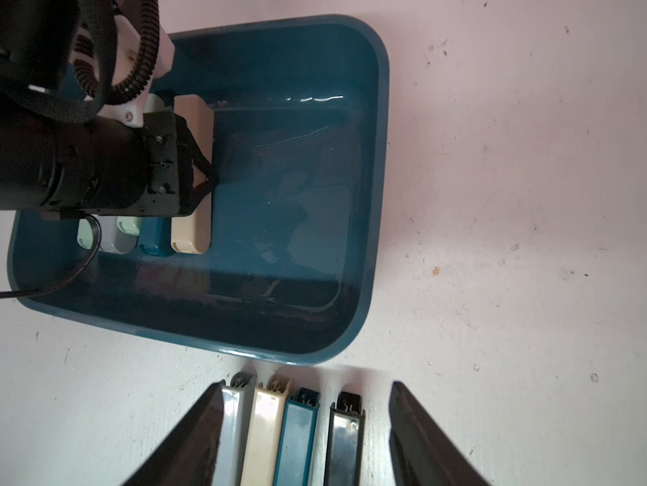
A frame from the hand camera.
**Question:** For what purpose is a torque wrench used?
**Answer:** A torque wrench is used to tighten a fastener to a specified torque.

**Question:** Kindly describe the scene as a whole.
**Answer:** A shallow, glossy tray rests on a pale, slightly speckled surface, with a black mechanical arm and its cables extending over it from the left. Slender objects in muted colours are grouped inside the tray, and others with dark ends lie near the lower edge of the view. Two dark gripper fingers are visible at the bottom of the frame.

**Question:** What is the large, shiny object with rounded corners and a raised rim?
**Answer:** It is a dark teal tray.

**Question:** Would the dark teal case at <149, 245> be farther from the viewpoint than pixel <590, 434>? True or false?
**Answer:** true

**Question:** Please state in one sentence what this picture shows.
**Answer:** A black robotic gripper reaches into a dark teal tray containing several elongated coloured objects, while similar objects lie in a row on the pale surface below.

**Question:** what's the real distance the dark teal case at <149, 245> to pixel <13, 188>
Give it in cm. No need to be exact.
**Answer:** 14 cm

